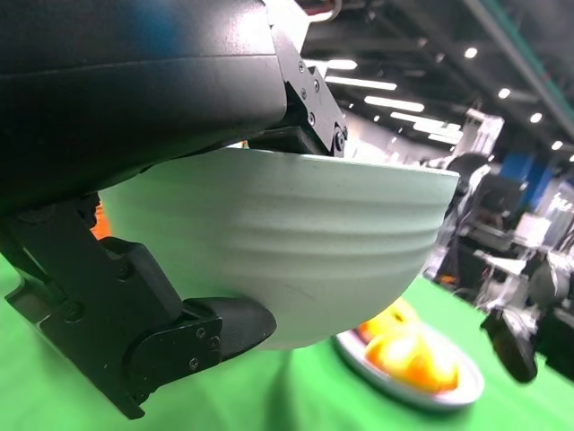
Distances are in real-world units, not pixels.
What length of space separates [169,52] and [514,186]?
3759 millimetres

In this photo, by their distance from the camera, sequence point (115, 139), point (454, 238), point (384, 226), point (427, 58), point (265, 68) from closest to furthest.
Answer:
point (115, 139)
point (265, 68)
point (384, 226)
point (454, 238)
point (427, 58)

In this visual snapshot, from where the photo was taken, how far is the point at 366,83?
19.847 ft

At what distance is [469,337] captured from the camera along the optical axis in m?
0.617

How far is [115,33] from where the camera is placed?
0.252ft

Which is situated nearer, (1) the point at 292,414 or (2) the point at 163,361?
(2) the point at 163,361

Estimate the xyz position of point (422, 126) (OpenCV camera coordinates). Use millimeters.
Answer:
(2248, -1565, 6060)

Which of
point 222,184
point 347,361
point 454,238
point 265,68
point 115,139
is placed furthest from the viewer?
point 454,238

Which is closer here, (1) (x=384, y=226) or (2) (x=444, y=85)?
(1) (x=384, y=226)

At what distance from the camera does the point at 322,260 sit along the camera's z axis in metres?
0.164

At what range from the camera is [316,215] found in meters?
0.153

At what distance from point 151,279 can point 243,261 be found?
52mm

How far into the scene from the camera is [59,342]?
0.093 m

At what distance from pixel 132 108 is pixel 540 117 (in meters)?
7.181

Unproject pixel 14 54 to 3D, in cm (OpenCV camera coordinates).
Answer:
(-5.3, -3.1, 6.6)

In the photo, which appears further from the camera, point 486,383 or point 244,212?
point 486,383

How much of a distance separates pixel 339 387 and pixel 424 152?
6354 millimetres

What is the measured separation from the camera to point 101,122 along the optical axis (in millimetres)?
77

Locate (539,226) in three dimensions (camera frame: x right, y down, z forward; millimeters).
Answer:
(3182, 134, 4474)

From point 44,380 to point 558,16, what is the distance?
5.274m

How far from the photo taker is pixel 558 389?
539 millimetres

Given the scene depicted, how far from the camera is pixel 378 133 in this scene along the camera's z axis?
6.207m
